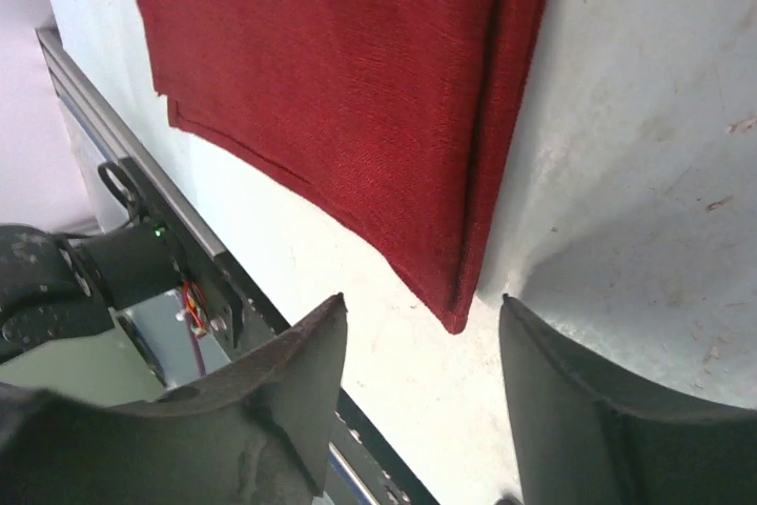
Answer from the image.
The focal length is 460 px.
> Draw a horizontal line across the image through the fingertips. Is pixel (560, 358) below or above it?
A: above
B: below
B
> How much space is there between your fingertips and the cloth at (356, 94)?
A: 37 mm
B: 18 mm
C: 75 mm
C
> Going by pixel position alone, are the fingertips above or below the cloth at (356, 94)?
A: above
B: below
B
